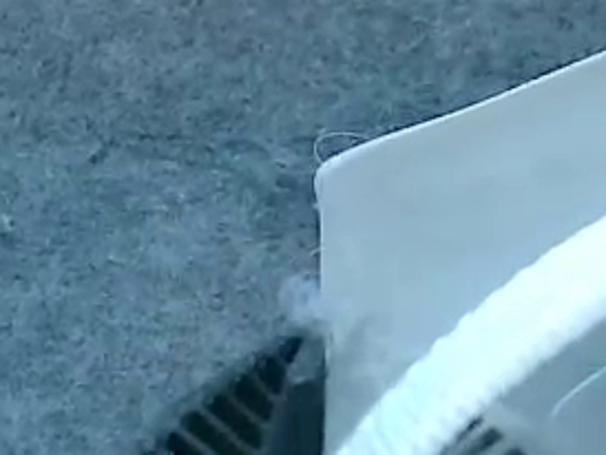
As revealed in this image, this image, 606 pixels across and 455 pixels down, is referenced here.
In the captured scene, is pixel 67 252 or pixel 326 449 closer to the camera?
pixel 326 449

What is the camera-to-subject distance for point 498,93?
30.2cm

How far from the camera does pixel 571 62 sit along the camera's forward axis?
0.983ft

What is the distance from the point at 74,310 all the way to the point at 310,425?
19.9 cm

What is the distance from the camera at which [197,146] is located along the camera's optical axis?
0.319 m

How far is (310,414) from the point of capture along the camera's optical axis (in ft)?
0.417

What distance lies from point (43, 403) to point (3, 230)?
0.057 meters

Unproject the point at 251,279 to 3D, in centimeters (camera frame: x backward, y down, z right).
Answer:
(-30.4, 1.6, -1.6)

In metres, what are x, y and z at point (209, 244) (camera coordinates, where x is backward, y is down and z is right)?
(-0.309, 0.005, -0.029)

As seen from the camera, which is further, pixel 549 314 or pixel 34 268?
pixel 34 268

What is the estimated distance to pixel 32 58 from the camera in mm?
340

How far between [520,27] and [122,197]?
0.136 meters

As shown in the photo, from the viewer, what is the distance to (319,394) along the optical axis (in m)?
0.130

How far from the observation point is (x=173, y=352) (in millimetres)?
302

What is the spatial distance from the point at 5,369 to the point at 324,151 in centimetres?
11.8

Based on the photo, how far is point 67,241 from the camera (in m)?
0.319

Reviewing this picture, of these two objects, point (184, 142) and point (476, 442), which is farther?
point (184, 142)
